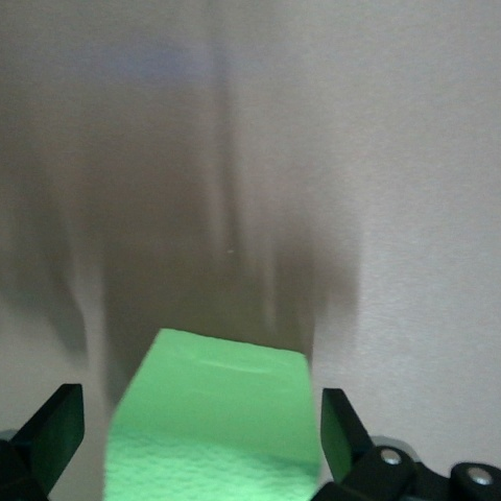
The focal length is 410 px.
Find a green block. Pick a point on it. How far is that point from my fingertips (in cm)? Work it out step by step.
Where the fingertips would meet: pixel (203, 407), depth ≈ 16.4 cm
Green block: pixel (215, 420), depth ≈ 11.8 cm
Forward = object depth - fingertip depth = 11.8 - 16.4 = -4.6 cm
Right of the fingertips ≈ 0.7 cm
Down from the fingertips ≈ -1.4 cm
Total distance = √(forward² + right² + down²) = √((-4.6)² + 0.7² + (-1.4)²) = 4.9 cm
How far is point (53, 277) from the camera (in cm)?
16.1
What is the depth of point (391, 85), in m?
0.14
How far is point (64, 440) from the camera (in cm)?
13.3
